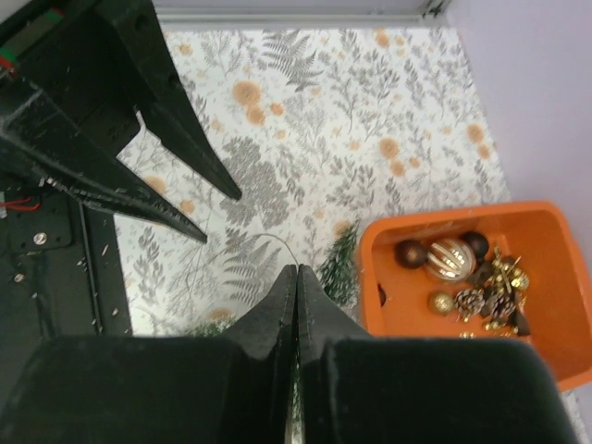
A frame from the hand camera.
(1) Quick one: depth of pixel <496, 60>?
Solution: The estimated depth of pixel <496, 60> from the camera is 27.0 inches.
(2) Who's farther from the camera here, pixel <433, 324> or pixel <89, 281>?
Solution: Of pixel <433, 324> and pixel <89, 281>, the more remote from the camera is pixel <433, 324>.
(3) Not the pixel distance, the real one: how far is pixel <570, 294> from pixel <496, 60>?
Solution: The distance separating pixel <570, 294> and pixel <496, 60> is roughly 17.5 inches.
